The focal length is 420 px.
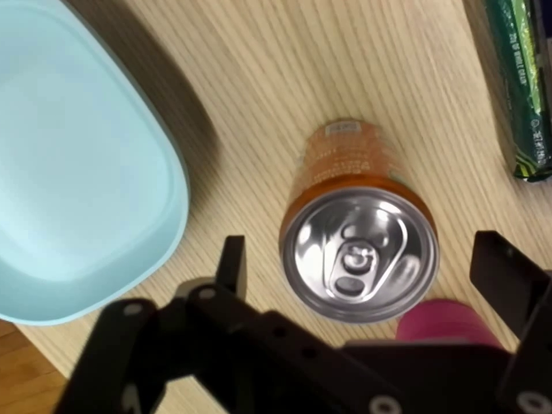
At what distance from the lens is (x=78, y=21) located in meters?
0.198

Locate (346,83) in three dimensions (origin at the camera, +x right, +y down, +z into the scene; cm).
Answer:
(3.7, -6.5, 22.1)

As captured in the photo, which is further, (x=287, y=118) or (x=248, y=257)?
(x=248, y=257)

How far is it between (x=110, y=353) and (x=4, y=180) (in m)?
0.222

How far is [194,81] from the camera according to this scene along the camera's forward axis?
9.09 inches

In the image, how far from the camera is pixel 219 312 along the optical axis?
0.351 ft

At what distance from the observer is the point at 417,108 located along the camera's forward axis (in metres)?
0.221

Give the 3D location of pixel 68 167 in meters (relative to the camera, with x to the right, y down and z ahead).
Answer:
(-0.126, -0.024, 0.257)

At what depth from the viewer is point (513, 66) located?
198 mm

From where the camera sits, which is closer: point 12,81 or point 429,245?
point 429,245

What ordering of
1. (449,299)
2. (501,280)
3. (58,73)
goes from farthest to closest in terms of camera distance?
(449,299) > (58,73) > (501,280)

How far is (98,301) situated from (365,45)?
0.721 ft

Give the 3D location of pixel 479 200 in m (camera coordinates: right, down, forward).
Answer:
(0.114, -0.004, 0.235)

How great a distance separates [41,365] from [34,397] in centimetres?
16.3

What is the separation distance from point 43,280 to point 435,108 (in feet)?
0.890

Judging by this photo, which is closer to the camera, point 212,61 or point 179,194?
point 212,61

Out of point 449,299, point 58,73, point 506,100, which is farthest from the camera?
point 449,299

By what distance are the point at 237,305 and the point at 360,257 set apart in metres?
0.060

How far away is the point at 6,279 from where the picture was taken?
28.2 cm

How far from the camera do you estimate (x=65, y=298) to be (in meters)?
0.282

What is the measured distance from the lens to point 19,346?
1343mm

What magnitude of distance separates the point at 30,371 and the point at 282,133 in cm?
151.7

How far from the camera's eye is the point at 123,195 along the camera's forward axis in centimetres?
26.0
